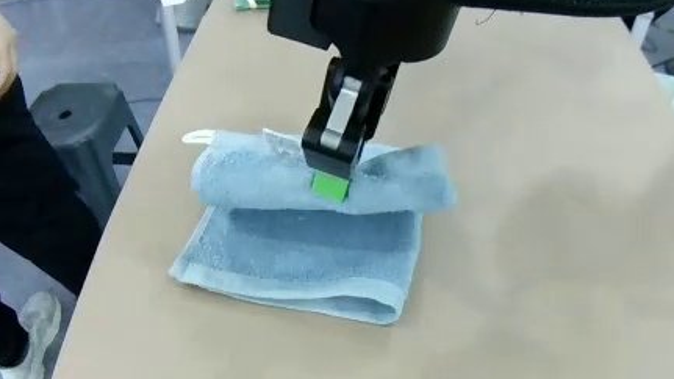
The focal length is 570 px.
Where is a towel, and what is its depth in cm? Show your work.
Pixel: (271, 243)
Edges: (200, 200), (419, 237)
Size in pixels = √((419 − 200)² + (237 − 200)²) = 222 px
Physical size ≈ 17.1 cm
Distance = focal length × physical size / size in pixels = 570 × 17.1 / 222 = 43.9 cm
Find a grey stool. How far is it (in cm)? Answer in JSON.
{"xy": [83, 118], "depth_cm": 126.4}
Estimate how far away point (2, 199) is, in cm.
79.0
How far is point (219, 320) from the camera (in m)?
0.41
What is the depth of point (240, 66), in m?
0.60
